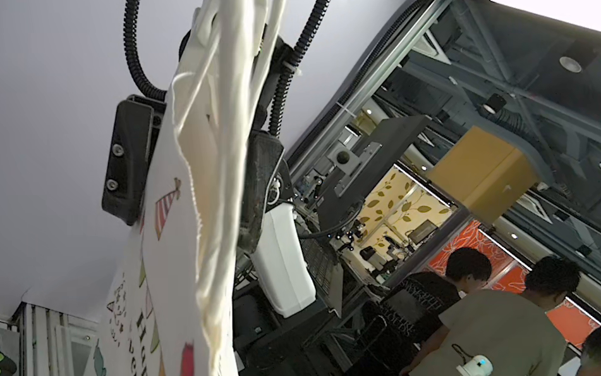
460 mm — is the spot at (310, 167) closer than that to the camera? Yes or no?
=> no
How far is the spot at (349, 142) from where the picture was taken? Roughly is fine.
=> 854 mm
How far off is the spot at (113, 181) from whoever took this picture? Roughly is fine.
=> 198 mm
